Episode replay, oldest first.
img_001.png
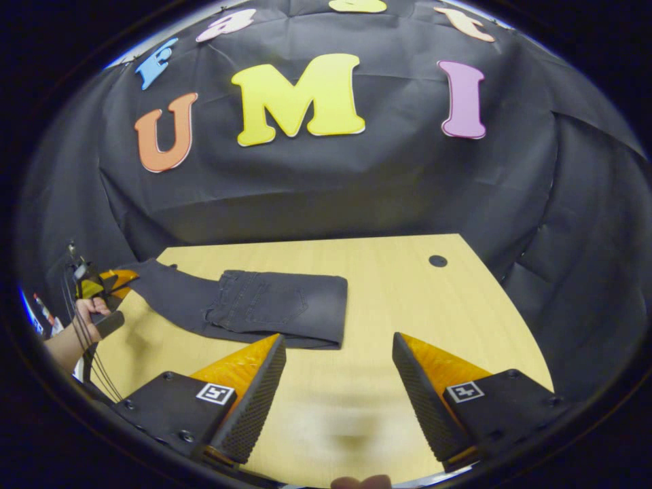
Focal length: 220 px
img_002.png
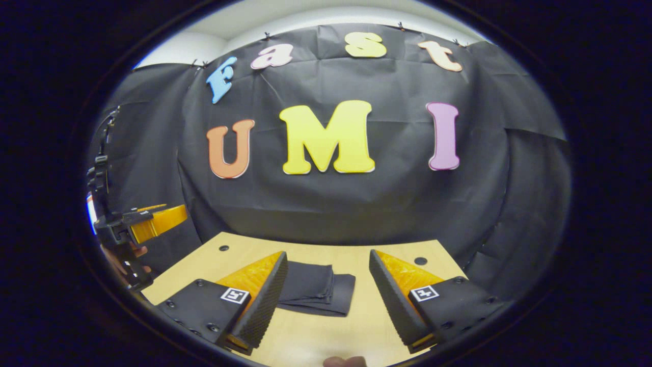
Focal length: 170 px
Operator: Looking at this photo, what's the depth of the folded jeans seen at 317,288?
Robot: approximately 15.2 inches
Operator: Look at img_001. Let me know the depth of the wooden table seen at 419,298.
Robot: approximately 18.0 inches
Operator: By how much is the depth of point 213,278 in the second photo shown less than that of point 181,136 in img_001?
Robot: 4.7 inches
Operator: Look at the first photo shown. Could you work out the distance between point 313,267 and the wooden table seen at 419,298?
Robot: approximately 11.7 inches
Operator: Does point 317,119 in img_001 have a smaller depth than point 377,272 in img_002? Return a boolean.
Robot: false
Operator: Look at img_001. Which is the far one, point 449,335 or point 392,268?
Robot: point 392,268
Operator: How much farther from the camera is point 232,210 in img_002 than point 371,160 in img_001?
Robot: 9.0 inches
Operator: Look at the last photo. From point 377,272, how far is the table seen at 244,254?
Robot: approximately 27.6 inches
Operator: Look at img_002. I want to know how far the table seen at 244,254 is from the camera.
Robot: approximately 24.1 inches
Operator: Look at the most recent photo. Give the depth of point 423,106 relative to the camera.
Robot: approximately 19.7 inches
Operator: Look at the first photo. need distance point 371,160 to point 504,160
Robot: approximately 18.0 inches
